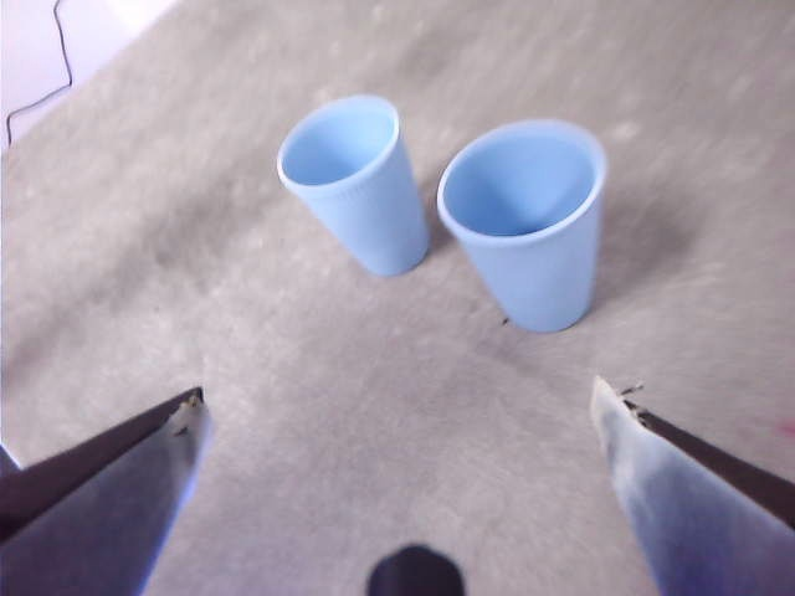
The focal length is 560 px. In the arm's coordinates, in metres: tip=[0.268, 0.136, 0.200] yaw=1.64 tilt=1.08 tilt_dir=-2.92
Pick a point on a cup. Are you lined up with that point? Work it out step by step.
Cup: at (519, 191)
Spot straight below the gripper: (509, 587)
Error right in the picture ≈ 0.038 m
Error up in the picture ≈ 0.191 m
Picture right, in the arm's axes = (cos(yaw), sin(yaw)) = (cos(1.64), sin(1.64)) = (-0.069, 0.998)
Picture up, in the arm's axes = (-sin(yaw), cos(yaw)) = (-0.998, -0.069)
Move = error right * picture right + error up * picture up = 0.038 * (-0.069, 0.998) + 0.191 * (-0.998, -0.069) = (-0.193, 0.025) m
Goal = tip + move = (0.268, 0.136) + (-0.193, 0.025) = (0.075, 0.161) m
Length of the move = sqrt((-0.193)^2 + 0.025^2) = 0.195 m
Lined up (within 0.02 m)? 0.195 >= 0.02, so no
